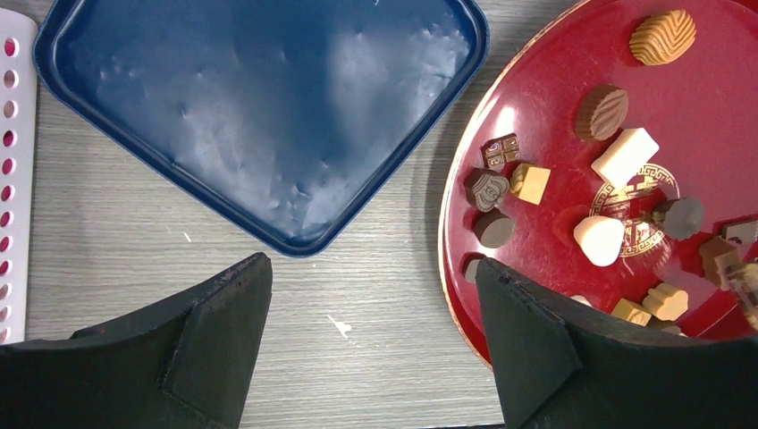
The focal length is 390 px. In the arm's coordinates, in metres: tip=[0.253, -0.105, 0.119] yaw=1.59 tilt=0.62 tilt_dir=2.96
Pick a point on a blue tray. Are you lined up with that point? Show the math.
Blue tray: pixel (274, 98)
Where the gripper would land, going straight down: (352, 203)
Error right in the picture ≈ -0.045 m
Error up in the picture ≈ 0.065 m
Picture right, in the arm's axes = (cos(yaw), sin(yaw)) = (cos(1.59), sin(1.59)) = (-0.019, 1.000)
Picture up, in the arm's axes = (-sin(yaw), cos(yaw)) = (-1.000, -0.019)
Move = error right × picture right + error up × picture up = -0.045 × (-0.019, 1.000) + 0.065 × (-1.000, -0.019) = (-0.064, -0.046) m
Goal = tip + move = (0.253, -0.105) + (-0.064, -0.046) = (0.189, -0.151) m
Length of the move = √((-0.064)² + (-0.046)²) = 0.079 m
Lined up (within 0.02 m)? 0.079 ≥ 0.02, so no
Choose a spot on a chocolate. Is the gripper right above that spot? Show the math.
Chocolate: pixel (603, 109)
Where the gripper would land, going straight down: (352, 203)
Error right in the picture ≈ 0.153 m
Error up in the picture ≈ 0.058 m
Picture right, in the arm's axes = (cos(yaw), sin(yaw)) = (cos(1.59), sin(1.59)) = (-0.019, 1.000)
Picture up, in the arm's axes = (-sin(yaw), cos(yaw)) = (-1.000, -0.019)
Move = error right × picture right + error up × picture up = 0.153 × (-0.019, 1.000) + 0.058 × (-1.000, -0.019) = (-0.061, 0.152) m
Goal = tip + move = (0.253, -0.105) + (-0.061, 0.152) = (0.192, 0.047) m
Length of the move = √((-0.061)² + 0.152²) = 0.164 m
Lined up (within 0.02 m)? 0.164 ≥ 0.02, so no
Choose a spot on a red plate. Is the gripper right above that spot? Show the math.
Red plate: pixel (693, 96)
Where the gripper would land, going straight down: (352, 203)
Error right in the picture ≈ 0.228 m
Error up in the picture ≈ 0.068 m
Picture right, in the arm's axes = (cos(yaw), sin(yaw)) = (cos(1.59), sin(1.59)) = (-0.019, 1.000)
Picture up, in the arm's axes = (-sin(yaw), cos(yaw)) = (-1.000, -0.019)
Move = error right × picture right + error up × picture up = 0.228 × (-0.019, 1.000) + 0.068 × (-1.000, -0.019) = (-0.072, 0.227) m
Goal = tip + move = (0.253, -0.105) + (-0.072, 0.227) = (0.181, 0.122) m
Length of the move = √((-0.072)² + 0.227²) = 0.238 m
Lined up (within 0.02 m)? 0.238 ≥ 0.02, so no
